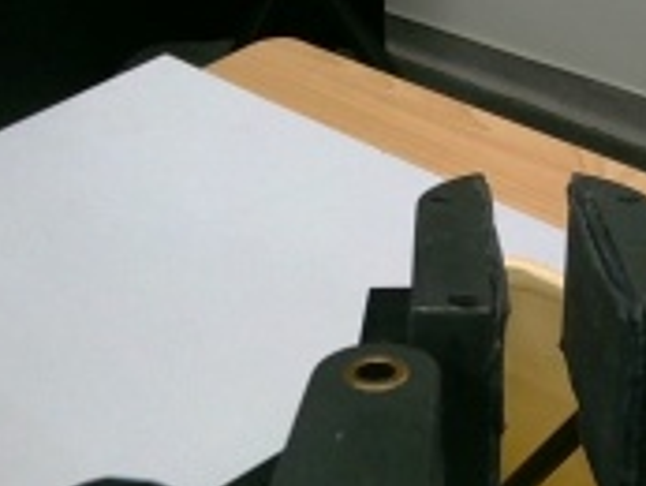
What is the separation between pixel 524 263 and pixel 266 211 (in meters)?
0.230

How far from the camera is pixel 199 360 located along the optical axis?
0.357 meters

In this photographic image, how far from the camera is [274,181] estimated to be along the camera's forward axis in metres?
0.450

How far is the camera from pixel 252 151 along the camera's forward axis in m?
0.474

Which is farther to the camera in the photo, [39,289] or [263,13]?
[263,13]

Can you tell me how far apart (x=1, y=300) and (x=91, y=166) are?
10.7cm

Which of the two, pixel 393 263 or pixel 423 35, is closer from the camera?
pixel 393 263

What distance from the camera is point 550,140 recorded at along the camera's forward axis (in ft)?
1.585

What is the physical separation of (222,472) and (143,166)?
21.6 cm

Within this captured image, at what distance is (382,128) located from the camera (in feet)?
1.687

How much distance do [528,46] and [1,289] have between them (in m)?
1.373

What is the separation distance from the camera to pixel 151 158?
48.1cm

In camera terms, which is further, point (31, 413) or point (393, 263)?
point (393, 263)

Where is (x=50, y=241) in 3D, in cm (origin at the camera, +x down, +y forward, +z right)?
(-0.2, 43.3, -13.3)

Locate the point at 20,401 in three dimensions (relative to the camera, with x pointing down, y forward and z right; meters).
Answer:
(0.063, 0.353, -0.118)

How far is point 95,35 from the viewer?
130.5 cm

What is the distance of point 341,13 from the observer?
1.496m

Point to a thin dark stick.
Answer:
[535,469]
